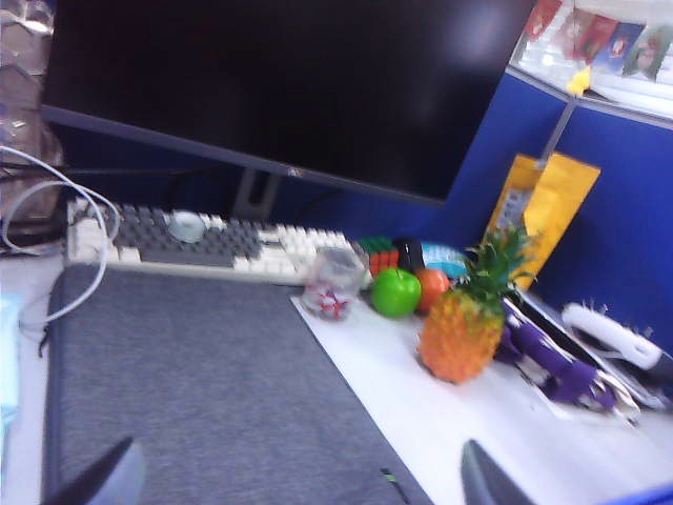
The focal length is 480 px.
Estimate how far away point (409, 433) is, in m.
0.509
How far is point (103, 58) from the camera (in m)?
0.503
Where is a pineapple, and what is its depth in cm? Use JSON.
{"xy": [461, 331], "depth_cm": 61.1}
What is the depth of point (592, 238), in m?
0.956
